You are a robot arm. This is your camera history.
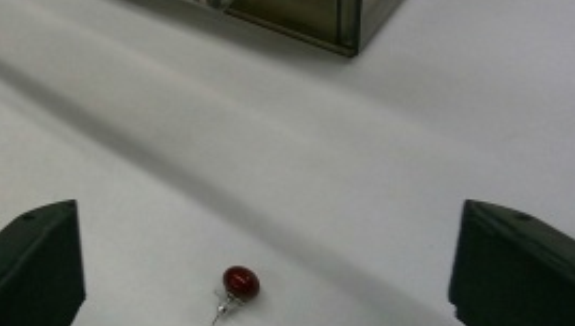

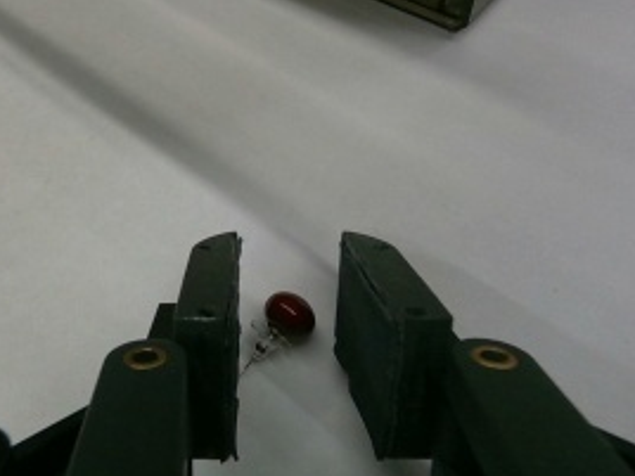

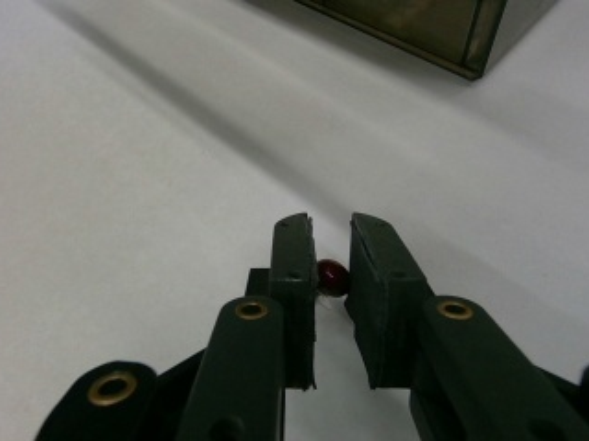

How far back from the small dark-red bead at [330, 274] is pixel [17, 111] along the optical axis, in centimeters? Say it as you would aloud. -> ten centimetres
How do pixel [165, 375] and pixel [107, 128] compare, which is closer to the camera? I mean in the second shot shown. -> pixel [165, 375]
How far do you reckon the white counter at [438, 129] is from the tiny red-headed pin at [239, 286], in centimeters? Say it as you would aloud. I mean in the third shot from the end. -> eight centimetres
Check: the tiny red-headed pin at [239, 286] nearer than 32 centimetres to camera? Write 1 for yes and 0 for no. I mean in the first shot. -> 1
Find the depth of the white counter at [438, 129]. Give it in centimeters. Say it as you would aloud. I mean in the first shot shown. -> sixteen centimetres
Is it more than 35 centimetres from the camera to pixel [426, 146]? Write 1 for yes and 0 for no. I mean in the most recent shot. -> 0
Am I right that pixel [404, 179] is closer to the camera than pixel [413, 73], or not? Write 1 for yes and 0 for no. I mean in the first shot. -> 1
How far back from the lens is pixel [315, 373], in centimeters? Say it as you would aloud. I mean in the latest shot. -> eleven centimetres
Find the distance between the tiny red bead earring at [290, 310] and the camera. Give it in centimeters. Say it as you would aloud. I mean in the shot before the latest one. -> eleven centimetres
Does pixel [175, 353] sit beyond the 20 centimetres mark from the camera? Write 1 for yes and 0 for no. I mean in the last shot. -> 0
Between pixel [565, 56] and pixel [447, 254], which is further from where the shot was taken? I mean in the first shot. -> pixel [565, 56]
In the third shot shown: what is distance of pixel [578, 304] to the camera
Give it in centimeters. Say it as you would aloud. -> eleven centimetres
